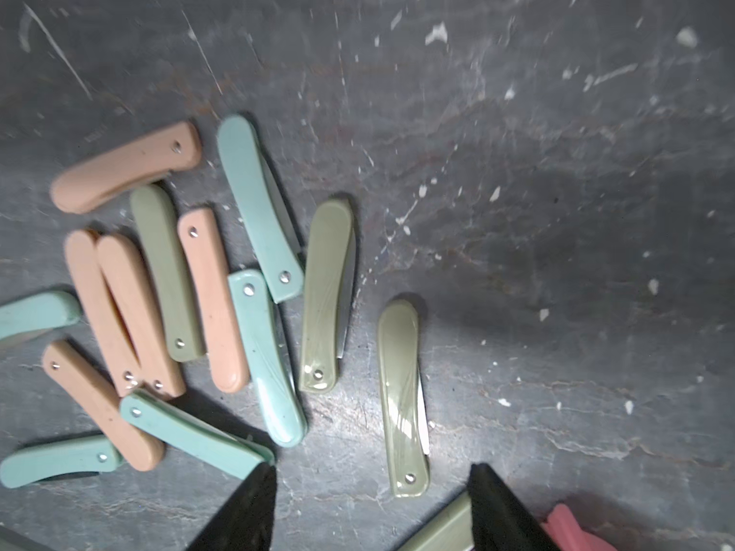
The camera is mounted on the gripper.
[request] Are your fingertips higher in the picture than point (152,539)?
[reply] yes
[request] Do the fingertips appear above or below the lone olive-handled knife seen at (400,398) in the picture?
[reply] below
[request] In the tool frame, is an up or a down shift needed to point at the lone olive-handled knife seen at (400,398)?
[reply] down
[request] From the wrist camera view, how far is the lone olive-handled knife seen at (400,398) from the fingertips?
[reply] about 0.088 meters
